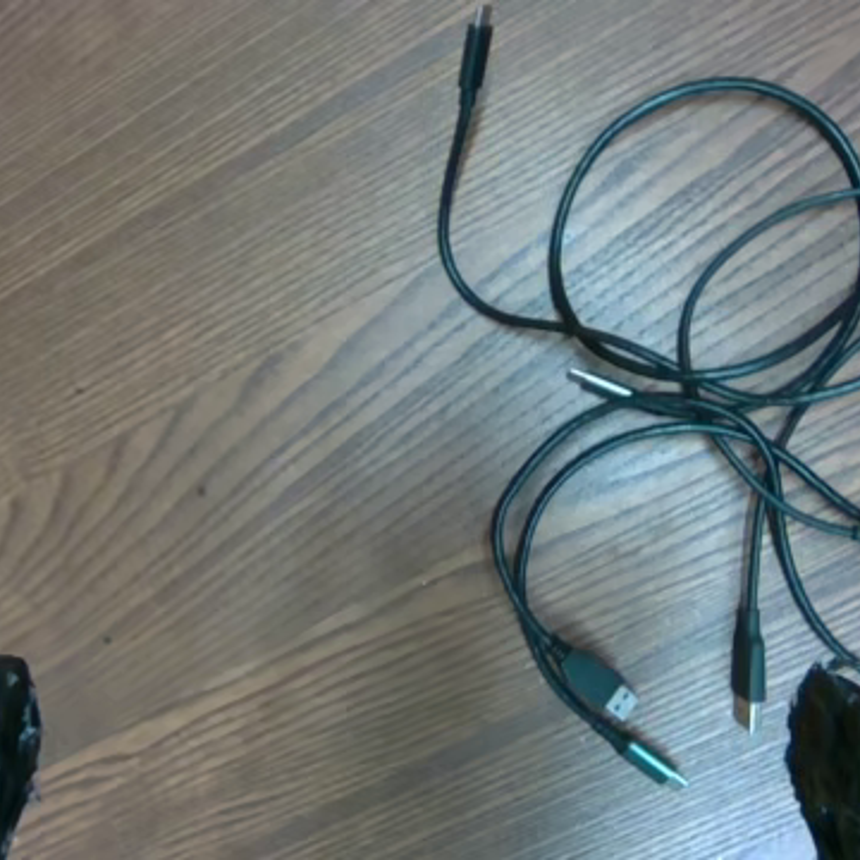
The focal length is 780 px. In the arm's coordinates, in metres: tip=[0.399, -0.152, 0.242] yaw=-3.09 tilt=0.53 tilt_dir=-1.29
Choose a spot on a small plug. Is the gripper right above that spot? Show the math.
Small plug: pixel (596, 682)
Going straight down, the gripper lands at: (497, 544)
Error right in the image ≈ 0.041 m
Error up in the image ≈ -0.056 m
Image right, in the arm's axes = (cos(yaw), sin(yaw)) = (cos(-3.09), sin(-3.09)) = (-0.999, -0.052)
Image up, in the arm's axes = (-sin(yaw), cos(yaw)) = (0.052, -0.999)
Move = error right × image right + error up × image up = 0.041 × (-0.999, -0.052) + (-0.056) × (0.052, -0.999) = (-0.044, 0.054) m
New position = tip + move = (0.399, -0.152) + (-0.044, 0.054) = (0.355, -0.098) m
Distance to move = √((-0.044)² + 0.054²) = 0.070 m
Lined up (within 0.02 m)? 0.070 ≥ 0.02, so no
